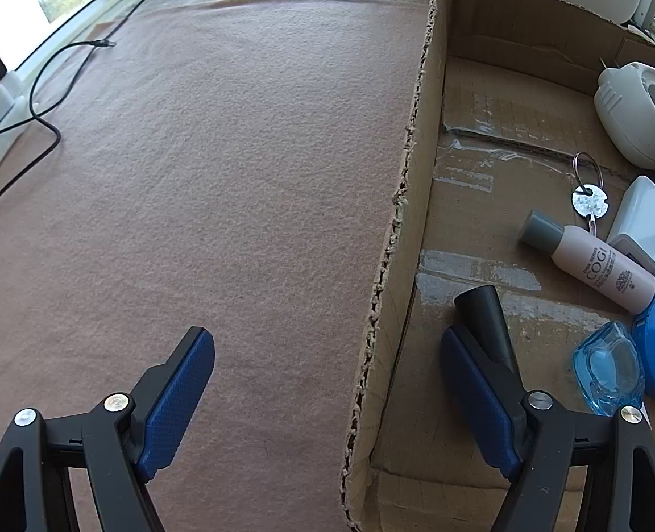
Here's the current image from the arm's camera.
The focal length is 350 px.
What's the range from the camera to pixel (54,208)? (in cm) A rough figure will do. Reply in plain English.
Looking through the camera, pixel (54,208) is about 18 cm away.
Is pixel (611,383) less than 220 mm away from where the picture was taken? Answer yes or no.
yes
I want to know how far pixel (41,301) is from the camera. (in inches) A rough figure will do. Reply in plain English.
Measured from the camera, pixel (41,301) is 6 in away.
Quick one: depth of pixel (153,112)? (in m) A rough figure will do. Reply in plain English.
Looking through the camera, pixel (153,112) is about 0.21 m away.
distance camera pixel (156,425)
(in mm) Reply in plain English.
Seen from the camera, pixel (156,425) lies at a depth of 72 mm.
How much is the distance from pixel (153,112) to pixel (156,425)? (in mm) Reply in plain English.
Between pixel (153,112) and pixel (156,425), the distance is 214 mm.
